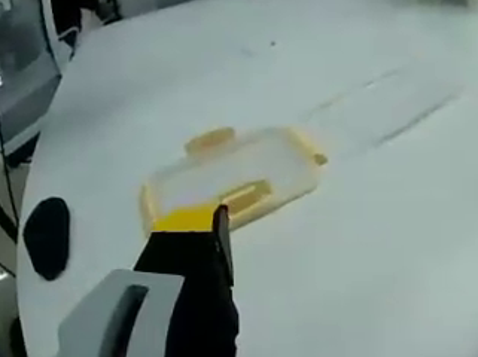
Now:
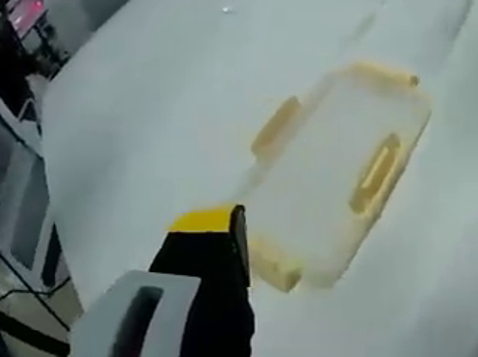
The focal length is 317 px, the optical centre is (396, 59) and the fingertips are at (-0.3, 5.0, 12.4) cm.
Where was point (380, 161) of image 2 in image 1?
[242, 192]
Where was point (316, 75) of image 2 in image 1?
[265, 123]
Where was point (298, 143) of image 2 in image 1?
[219, 161]
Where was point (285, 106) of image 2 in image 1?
[221, 130]
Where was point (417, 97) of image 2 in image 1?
[312, 172]
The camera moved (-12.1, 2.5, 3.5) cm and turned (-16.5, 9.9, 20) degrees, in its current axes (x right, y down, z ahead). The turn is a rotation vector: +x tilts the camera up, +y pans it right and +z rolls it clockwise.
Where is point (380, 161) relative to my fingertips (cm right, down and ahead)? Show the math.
In image 1: (242, 192)
Lens distortion: too large to triangulate
Depth ~ 19.6 cm
Right of the camera ~ -1.0 cm
Down from the camera ~ 6.5 cm
Offset = (right, down, depth) - fingertips = (-1.0, 6.5, 19.6) - (-0.3, 5.0, 12.4) = (-0.7, 1.5, 7.2) cm
Between the fingers? no
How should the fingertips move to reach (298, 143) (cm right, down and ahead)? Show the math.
In image 1: (219, 161)
Lens distortion: too large to triangulate
Depth ~ 25.4 cm
Right of the camera ~ -8.3 cm
Down from the camera ~ 7.1 cm
Offset = (right, down, depth) - fingertips = (-8.3, 7.1, 25.4) - (-0.3, 5.0, 12.4) = (-8.0, 2.1, 13.0) cm
Between the fingers? no
